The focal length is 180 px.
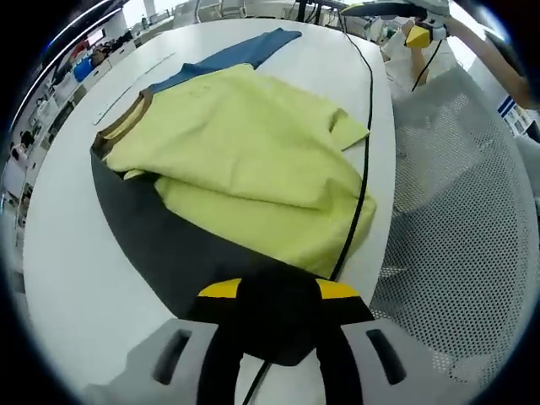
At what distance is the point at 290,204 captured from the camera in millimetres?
150

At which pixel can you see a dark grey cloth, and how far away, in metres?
(160, 236), 0.126 metres

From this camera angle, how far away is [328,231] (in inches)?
5.40

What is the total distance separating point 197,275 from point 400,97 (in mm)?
393

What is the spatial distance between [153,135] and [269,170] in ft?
0.542

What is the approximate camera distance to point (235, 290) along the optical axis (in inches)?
3.50

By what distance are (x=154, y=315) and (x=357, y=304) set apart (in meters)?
0.175

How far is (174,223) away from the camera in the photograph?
137 millimetres

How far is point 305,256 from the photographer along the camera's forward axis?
0.424 ft

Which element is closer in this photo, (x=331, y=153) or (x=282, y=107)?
(x=331, y=153)

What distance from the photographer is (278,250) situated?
0.451ft

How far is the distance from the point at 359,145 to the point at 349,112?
0.198 ft

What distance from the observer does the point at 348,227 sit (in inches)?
5.43

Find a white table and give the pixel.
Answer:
[76, 278]

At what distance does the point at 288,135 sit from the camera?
0.537 ft

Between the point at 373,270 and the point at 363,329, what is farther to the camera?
the point at 373,270

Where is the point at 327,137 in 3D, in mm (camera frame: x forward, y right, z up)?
(158, 47, 64)

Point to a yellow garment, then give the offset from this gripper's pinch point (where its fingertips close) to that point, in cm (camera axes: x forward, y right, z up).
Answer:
[253,152], offset (4.3, -2.2, 10.2)

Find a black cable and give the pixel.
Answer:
(364, 152)

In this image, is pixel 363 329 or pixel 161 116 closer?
pixel 363 329

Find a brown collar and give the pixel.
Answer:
(126, 118)

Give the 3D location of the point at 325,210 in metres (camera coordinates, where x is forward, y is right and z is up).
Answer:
(0.148, 0.040, -0.005)
